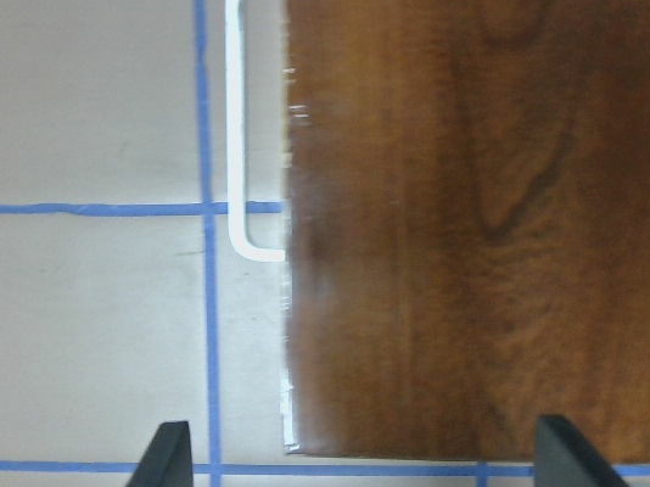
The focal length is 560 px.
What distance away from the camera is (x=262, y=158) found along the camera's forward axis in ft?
1.568

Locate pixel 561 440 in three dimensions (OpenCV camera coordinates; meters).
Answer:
(0.054, 0.045, 0.131)

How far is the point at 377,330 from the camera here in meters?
0.282

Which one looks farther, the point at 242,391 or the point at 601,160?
the point at 242,391

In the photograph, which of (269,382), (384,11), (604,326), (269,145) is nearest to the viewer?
(384,11)

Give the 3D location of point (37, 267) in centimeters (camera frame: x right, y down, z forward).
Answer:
(-25.3, 2.1, 49.2)

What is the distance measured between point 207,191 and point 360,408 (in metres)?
0.261

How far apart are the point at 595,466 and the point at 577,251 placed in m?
0.177

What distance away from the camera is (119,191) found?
0.482 m

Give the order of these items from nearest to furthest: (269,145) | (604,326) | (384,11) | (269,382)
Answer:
(384,11) < (604,326) < (269,145) < (269,382)

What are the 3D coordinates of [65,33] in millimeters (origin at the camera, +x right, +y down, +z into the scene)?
(-217, -176, 463)

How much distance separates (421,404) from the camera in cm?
28.8

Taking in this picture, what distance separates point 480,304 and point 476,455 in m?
0.079

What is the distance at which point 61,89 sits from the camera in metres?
0.470

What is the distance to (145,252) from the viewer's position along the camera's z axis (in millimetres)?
490

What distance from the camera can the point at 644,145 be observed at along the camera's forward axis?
0.886 ft

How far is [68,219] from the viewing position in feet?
1.594

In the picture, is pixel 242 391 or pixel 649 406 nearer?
pixel 649 406

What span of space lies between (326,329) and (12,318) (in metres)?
0.354

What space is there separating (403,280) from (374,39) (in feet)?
0.380

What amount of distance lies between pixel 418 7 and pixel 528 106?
2.75 inches

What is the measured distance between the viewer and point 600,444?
29.2cm

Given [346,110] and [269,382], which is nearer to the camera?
[346,110]
